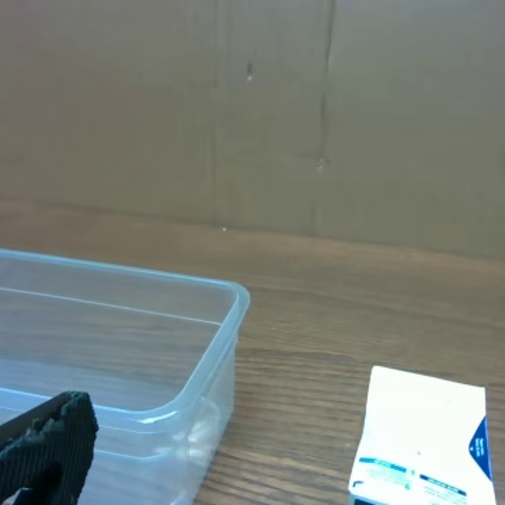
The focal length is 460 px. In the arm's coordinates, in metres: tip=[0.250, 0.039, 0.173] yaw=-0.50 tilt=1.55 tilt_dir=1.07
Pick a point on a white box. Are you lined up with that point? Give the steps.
White box: at (424, 438)
Spot straight below the gripper: below the picture
Offset right in the picture: about 0.082 m
Offset up in the picture: about 0.132 m
Picture right, in the arm's axes = (cos(yaw), sin(yaw)) = (cos(-0.50), sin(-0.50)) = (0.878, -0.479)
Picture up, in the arm's axes = (-sin(yaw), cos(yaw)) = (0.479, 0.878)
Move = offset right * picture right + offset up * picture up = 0.082 * (0.878, -0.479) + 0.132 * (0.479, 0.878) = (0.135, 0.077) m
Target = tip + move = (0.250, 0.039) + (0.135, 0.077) = (0.385, 0.116) m
Length of the move = sqrt(0.135^2 + 0.077^2) = 0.155 m
Lined up (within 0.02 m)? 0.155 >= 0.02, so no
